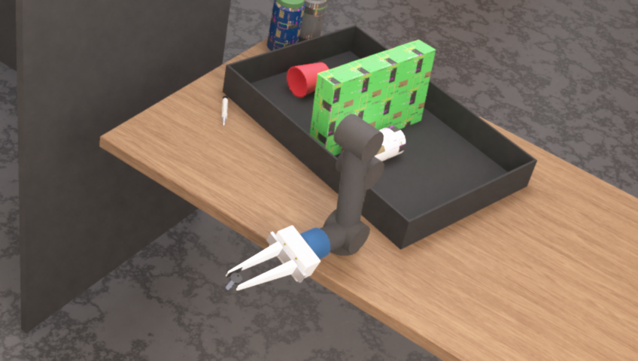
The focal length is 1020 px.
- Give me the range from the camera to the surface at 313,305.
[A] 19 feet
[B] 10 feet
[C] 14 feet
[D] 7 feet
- B
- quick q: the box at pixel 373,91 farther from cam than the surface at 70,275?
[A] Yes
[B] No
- B
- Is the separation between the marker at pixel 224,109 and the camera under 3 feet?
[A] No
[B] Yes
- A
